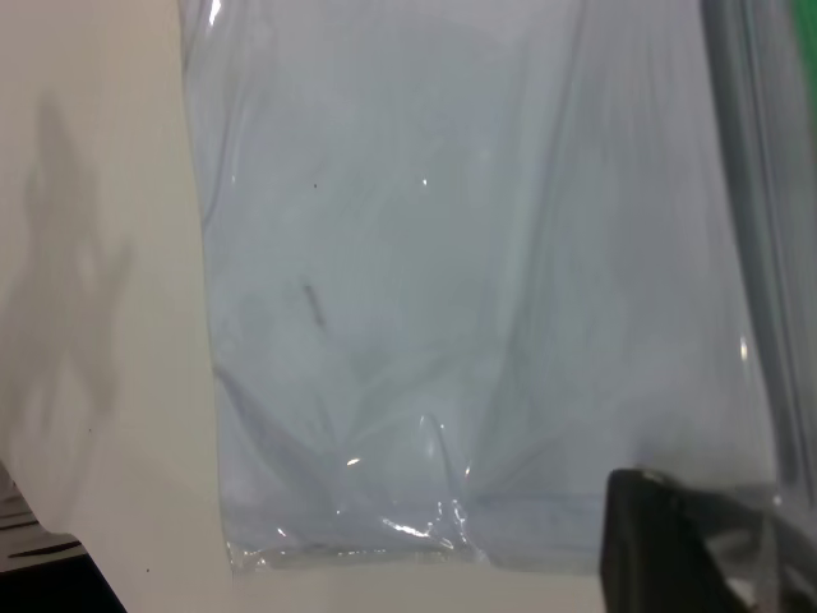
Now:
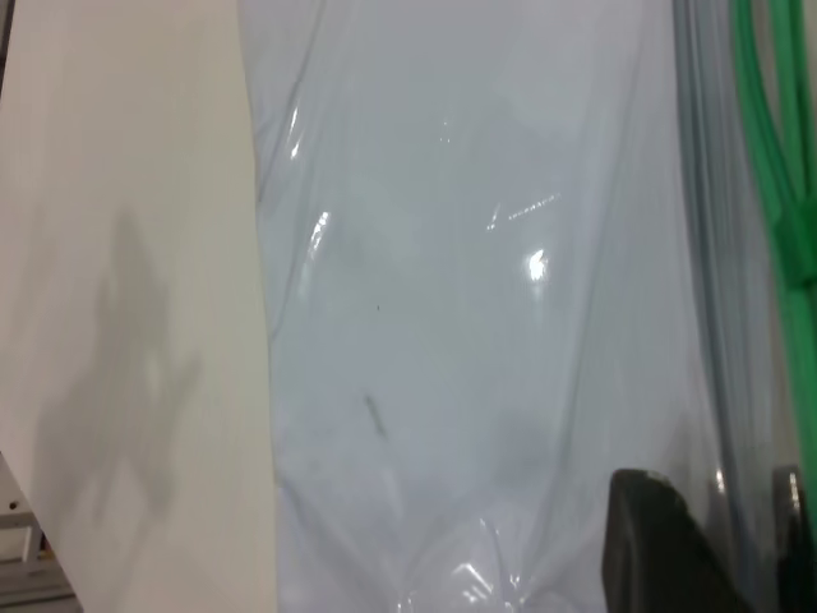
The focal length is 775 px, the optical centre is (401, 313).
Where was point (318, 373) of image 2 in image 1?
[254, 259]
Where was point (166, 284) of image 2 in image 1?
[95, 169]
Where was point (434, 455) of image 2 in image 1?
[376, 343]
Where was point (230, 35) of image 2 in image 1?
out of view
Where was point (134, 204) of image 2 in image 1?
[58, 82]
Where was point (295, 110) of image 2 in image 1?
out of view
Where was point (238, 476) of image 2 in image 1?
[177, 374]
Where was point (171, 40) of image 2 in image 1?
out of view
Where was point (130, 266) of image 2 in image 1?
[58, 151]
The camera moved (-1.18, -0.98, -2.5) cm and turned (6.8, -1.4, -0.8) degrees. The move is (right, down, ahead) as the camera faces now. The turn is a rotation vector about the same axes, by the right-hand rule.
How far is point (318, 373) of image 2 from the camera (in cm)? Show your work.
In image 1: (254, 259)
Lens distortion: small
Without the rotation = (254, 259) rotated by (-6.8, 1.4, 0.8) degrees = (274, 349)
Shift in x = 274 - 318 = -44 px
Pixels from centre = 274 - 401 = -127 px
Depth = (focal length * move right - pixels from centre * move ahead) / shift = (775 * (-1.18) - (-127) * (-2.5)) / (-44) = (-914.5 - 317.5) / (-44) = -1232 / (-44) = 28.0 cm
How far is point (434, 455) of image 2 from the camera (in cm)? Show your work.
In image 1: (376, 343)
Lens distortion: small
Without the rotation = (376, 343) rotated by (-6.8, 1.4, 0.8) degrees = (394, 436)
Shift in x = 394 - 434 = -40 px
Pixels from centre = 394 - 401 = -7 px
Depth = (focal length * move right - pixels from centre * move ahead) / shift = (775 * (-1.18) - (-7) * (-2.5)) / (-40) = (-914.5 - 17.5) / (-40) = -932 / (-40) = 23.3 cm
